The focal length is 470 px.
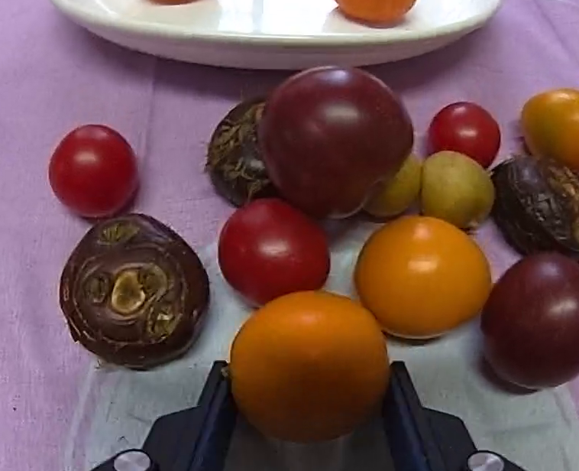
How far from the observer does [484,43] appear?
0.232 metres

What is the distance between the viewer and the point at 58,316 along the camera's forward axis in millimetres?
134

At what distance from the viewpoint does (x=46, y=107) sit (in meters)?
0.183

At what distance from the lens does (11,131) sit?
175mm

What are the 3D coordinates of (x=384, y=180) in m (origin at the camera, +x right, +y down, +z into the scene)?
(0.026, -0.015, 0.126)

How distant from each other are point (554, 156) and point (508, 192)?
4.3 cm

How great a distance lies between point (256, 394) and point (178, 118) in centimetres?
12.0

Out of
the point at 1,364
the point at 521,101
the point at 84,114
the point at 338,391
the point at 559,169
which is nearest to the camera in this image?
the point at 338,391

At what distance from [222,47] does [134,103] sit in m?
0.050

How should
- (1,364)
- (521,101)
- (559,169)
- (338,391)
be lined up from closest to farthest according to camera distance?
1. (338,391)
2. (1,364)
3. (559,169)
4. (521,101)

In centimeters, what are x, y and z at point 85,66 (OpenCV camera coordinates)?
(-9.7, -8.1, 19.9)

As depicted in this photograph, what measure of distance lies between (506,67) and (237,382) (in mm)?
212

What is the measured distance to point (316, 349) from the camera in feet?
0.328

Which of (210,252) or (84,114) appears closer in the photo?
(210,252)

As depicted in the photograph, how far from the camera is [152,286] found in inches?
4.75

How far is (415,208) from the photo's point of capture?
0.160 metres

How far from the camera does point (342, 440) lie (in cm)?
11.9

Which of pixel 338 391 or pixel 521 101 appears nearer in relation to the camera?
pixel 338 391

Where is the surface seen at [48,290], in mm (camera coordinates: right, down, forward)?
(-79, 17, 139)

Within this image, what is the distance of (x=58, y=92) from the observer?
189mm

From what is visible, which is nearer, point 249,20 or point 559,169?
point 559,169

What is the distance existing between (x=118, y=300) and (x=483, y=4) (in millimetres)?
210
